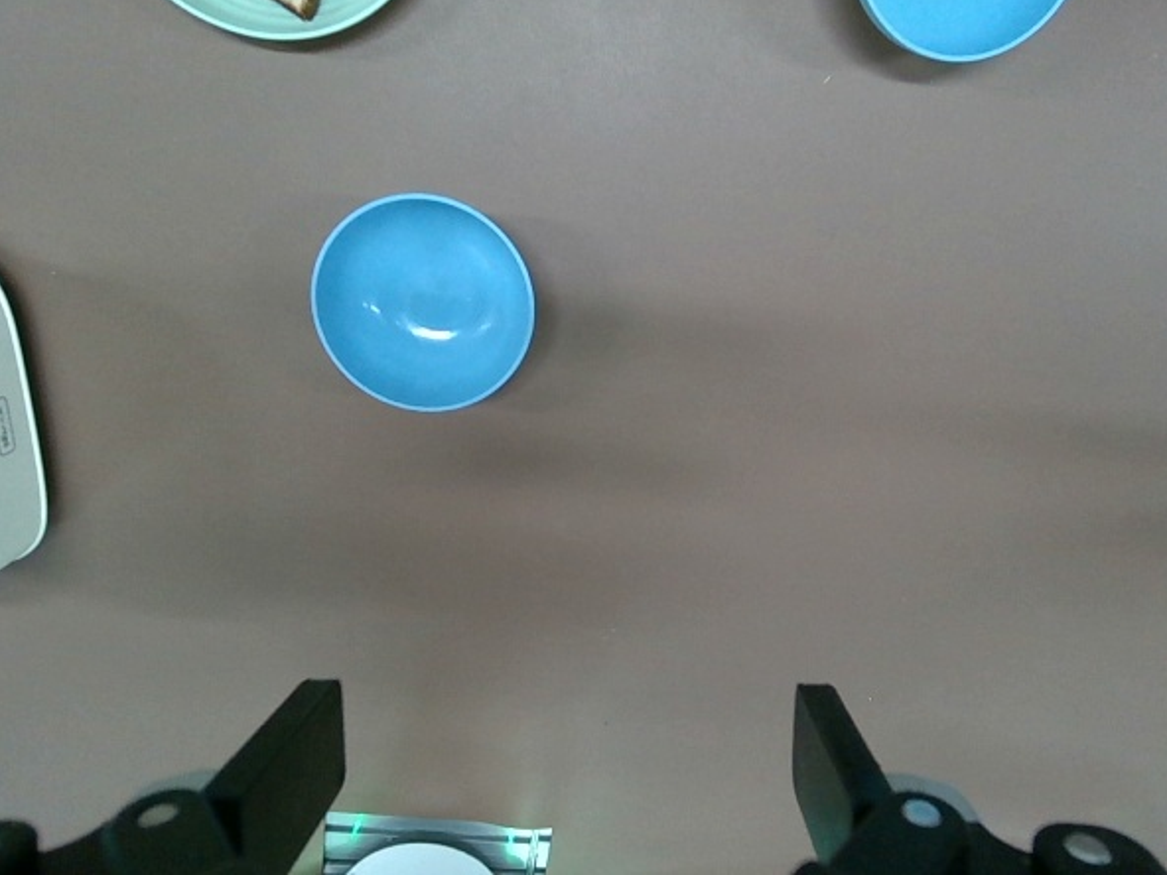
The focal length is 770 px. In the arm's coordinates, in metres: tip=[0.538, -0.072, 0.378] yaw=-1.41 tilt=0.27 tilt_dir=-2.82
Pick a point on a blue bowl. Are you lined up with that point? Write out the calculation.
Blue bowl: pixel (424, 304)
Where the gripper would land: (579, 308)
Offset right in the image ≈ -0.100 m
Offset up in the image ≈ 0.010 m
Image right, in the arm's axes = (cos(yaw), sin(yaw)) = (cos(-1.41), sin(-1.41)) = (0.160, -0.987)
Image up, in the arm's axes = (-sin(yaw), cos(yaw)) = (0.987, 0.160)
Move = offset right × image right + offset up × image up = -0.100 × (0.160, -0.987) + 0.010 × (0.987, 0.160) = (-0.006, 0.100) m
New position = tip + move = (0.538, -0.072) + (-0.006, 0.100) = (0.532, 0.028) m
Length of the move = √((-0.006)² + 0.100²) = 0.100 m
Lined up (within 0.02 m)? 0.100 ≥ 0.02, so no
